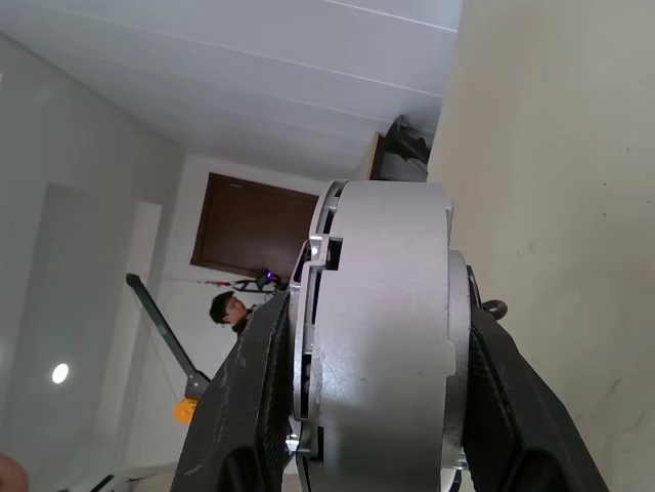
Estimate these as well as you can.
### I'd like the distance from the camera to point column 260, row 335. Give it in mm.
76 millimeters

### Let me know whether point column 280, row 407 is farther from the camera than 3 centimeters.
Yes

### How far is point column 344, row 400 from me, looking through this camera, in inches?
2.8 inches

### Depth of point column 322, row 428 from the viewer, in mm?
74 millimeters

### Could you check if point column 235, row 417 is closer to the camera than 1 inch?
No

